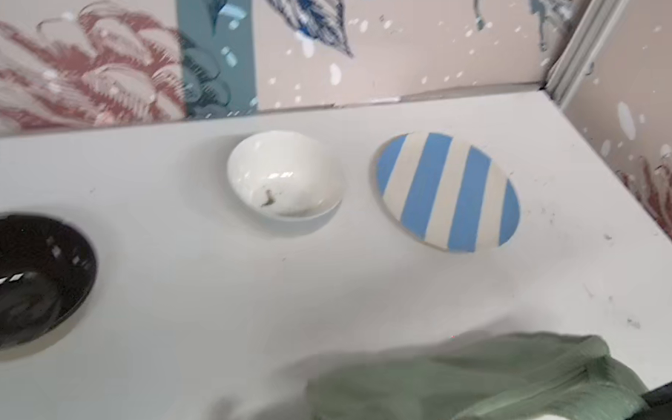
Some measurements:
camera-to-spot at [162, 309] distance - 0.494 m
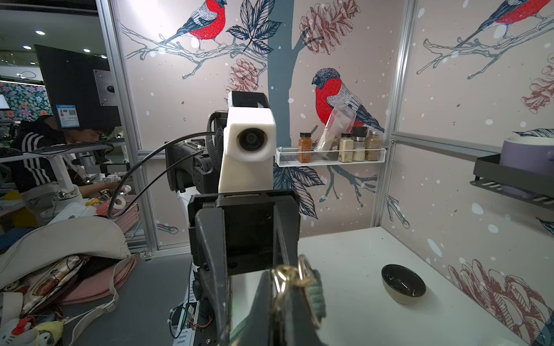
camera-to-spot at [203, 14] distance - 0.620 m
